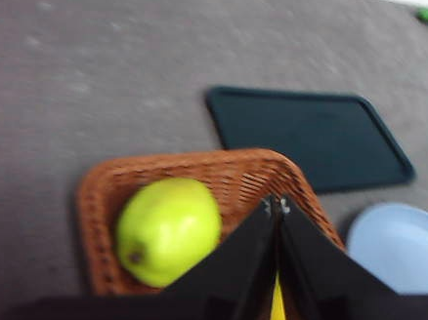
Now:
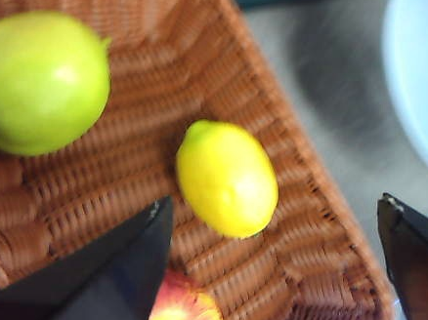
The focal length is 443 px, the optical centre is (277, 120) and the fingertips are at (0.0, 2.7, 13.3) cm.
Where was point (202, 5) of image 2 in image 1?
[285, 181]
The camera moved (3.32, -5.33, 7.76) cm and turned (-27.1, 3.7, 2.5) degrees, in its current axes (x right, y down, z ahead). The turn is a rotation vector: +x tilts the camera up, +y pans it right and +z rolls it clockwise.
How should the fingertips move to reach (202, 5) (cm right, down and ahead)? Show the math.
Match in image 1: (285, 181)
Lens distortion: small
With the camera's turn undone = (285, 181) rotated by (27.1, -3.7, -2.5) degrees = (253, -35)
Disparity in x = 253 - 202 = 51 px
Pixels from centre = 253 - 277 = -24 px
Depth = (focal length * move right - pixels from centre * move ahead) / disparity = (443 * 3.32 - (-24) * 7.76) / 51 = (1470.76 - (-186.24)) / 51 = 1657 / 51 = 32.5 cm
Right of the camera = (x - centre x) * depth / focal length = (202 - 277) * 32.5 / 443 = -5.5 cm
Down from the camera = (y - centre y) * depth / focal length = (5 - 120) * 32.5 / 443 = -8.4 cm
From the fingertips = (right, down, depth) - fingertips = (-5.5, -8.4, 32.5) - (0.0, 2.7, 13.3) = (-5.5, -11.1, 19.2) cm
Would closing now pinch that exact spot? no
